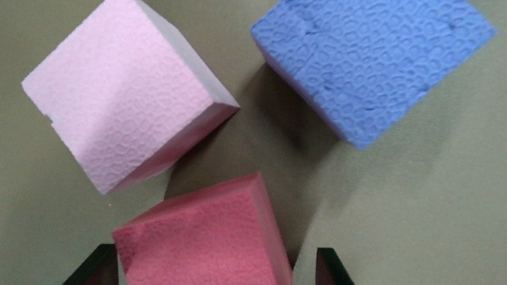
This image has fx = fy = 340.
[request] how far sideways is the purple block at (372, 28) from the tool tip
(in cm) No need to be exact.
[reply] Close to 6 centimeters right.
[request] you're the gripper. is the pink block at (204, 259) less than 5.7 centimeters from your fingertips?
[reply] yep
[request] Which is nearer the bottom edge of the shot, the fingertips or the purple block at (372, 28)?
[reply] The fingertips are closer to the bottom edge than the purple block at (372, 28).
